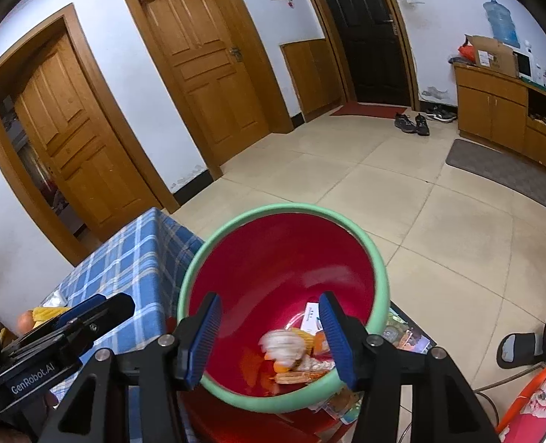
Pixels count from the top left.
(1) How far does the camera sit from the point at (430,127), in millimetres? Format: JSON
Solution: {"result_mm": 1458}
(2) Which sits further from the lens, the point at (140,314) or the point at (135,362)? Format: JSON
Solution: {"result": "point at (140,314)"}
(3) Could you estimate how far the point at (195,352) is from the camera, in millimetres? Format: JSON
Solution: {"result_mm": 72}
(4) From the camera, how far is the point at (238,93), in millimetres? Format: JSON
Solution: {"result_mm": 1918}
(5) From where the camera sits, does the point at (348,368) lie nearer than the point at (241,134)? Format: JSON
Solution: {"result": true}
